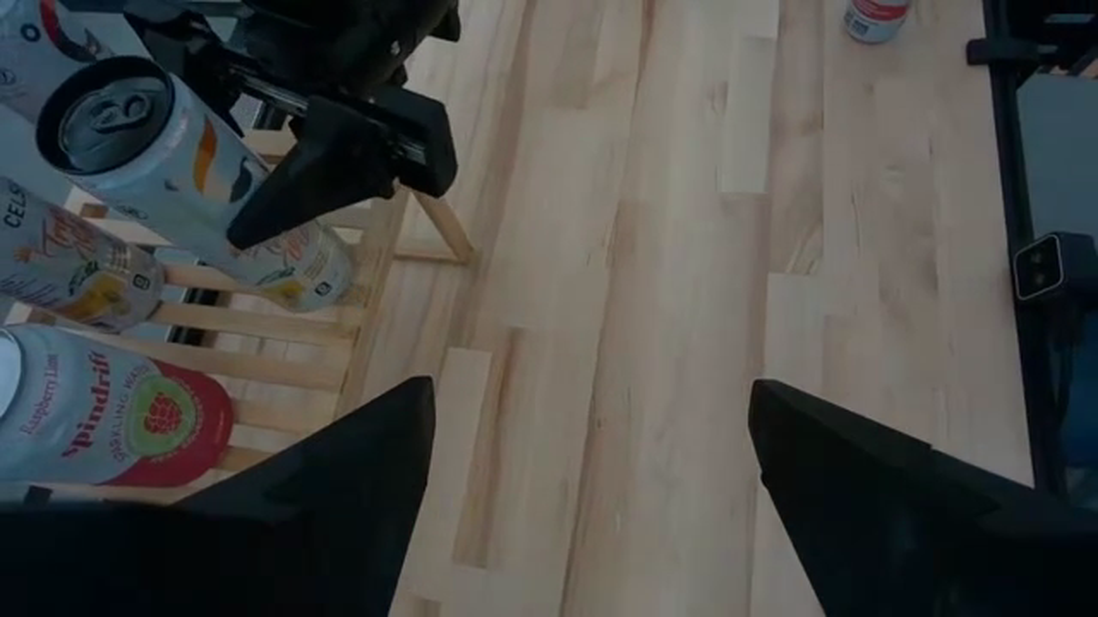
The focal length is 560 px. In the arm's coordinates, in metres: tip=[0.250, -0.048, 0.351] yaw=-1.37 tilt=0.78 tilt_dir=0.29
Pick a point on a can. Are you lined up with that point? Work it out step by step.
Can: pixel (131, 136)
Where the gripper would land if lowered vertically: (611, 525)
Gap right in the picture ≈ -0.171 m
Gap up in the picture ≈ 0.117 m
Picture right, in the arm's axes = (cos(yaw), sin(yaw)) = (cos(-1.37), sin(-1.37)) = (0.199, -0.980)
Picture up, in the arm's axes = (-sin(yaw), cos(yaw)) = (0.980, 0.199)
Move = gap right × picture right + gap up × picture up = -0.171 × (0.199, -0.980) + 0.117 × (0.980, 0.199) = (0.081, 0.191) m
Target = tip + move = (0.250, -0.048) + (0.081, 0.191) = (0.331, 0.143) m
Length of the move = √(0.081² + 0.191²) = 0.207 m
Lined up (within 0.02 m)? 0.207 ≥ 0.02, so no
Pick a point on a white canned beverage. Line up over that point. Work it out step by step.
White canned beverage: pixel (81, 275)
Where the gripper would land if lowered vertically: (611, 525)
Gap right in the picture ≈ -0.286 m
Gap up in the picture ≈ 0.118 m
Picture right, in the arm's axes = (cos(yaw), sin(yaw)) = (cos(-1.37), sin(-1.37)) = (0.199, -0.980)
Picture up, in the arm's axes = (-sin(yaw), cos(yaw)) = (0.980, 0.199)
Move = gap right × picture right + gap up × picture up = -0.286 × (0.199, -0.980) + 0.118 × (0.980, 0.199) = (0.059, 0.304) m
Target = tip + move = (0.250, -0.048) + (0.059, 0.304) = (0.309, 0.256) m
Length of the move = √(0.059² + 0.304²) = 0.310 m
Lined up already (within 0.02 m)? 0.310 ≥ 0.02, so no
